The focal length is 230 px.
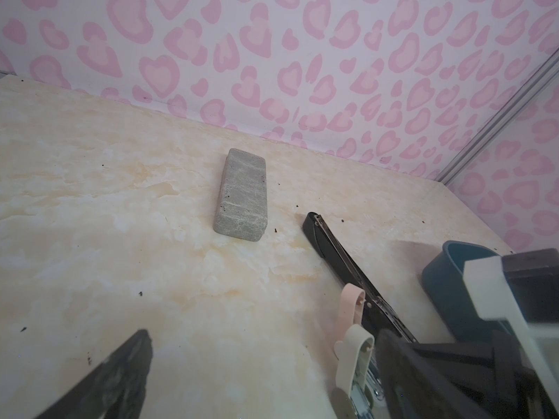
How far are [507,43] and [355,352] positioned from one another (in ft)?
2.562

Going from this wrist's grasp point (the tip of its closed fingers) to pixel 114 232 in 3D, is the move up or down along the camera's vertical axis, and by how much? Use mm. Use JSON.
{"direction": "up", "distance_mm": 27}

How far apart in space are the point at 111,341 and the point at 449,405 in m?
0.225

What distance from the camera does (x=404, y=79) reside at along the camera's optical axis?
594 millimetres

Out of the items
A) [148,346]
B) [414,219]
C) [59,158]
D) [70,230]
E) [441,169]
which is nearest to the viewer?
[148,346]

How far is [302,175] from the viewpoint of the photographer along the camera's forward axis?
0.500m

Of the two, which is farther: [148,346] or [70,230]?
[70,230]

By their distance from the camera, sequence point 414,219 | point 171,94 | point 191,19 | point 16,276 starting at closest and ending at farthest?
point 16,276
point 191,19
point 171,94
point 414,219

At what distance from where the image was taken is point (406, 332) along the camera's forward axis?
28.2cm

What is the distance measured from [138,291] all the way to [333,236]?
0.830 feet

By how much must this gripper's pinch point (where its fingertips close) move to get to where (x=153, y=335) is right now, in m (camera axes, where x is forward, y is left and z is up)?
(0.105, 0.103, -0.053)

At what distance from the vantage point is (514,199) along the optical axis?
2.325ft

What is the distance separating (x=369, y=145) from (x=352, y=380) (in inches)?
24.05

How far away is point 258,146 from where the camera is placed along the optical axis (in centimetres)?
51.2

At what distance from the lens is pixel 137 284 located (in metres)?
0.221

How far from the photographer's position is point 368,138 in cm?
68.0

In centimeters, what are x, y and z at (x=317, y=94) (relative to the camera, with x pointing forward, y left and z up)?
(55.8, -8.5, 25.3)

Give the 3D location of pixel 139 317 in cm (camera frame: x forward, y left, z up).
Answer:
(20.3, 12.7, -9.1)

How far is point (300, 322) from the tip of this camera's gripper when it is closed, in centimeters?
18.6

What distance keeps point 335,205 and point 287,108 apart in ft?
0.830

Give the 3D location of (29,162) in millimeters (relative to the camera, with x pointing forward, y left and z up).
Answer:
(262, 304, 54)

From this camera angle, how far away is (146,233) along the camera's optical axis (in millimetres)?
262

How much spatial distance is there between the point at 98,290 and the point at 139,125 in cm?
29.5

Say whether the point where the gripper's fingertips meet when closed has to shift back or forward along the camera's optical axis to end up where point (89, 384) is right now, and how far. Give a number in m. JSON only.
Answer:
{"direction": "back", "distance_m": 0.031}

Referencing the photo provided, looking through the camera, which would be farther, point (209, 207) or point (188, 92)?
point (188, 92)

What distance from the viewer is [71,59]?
15.50 inches

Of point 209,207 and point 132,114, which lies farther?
point 132,114
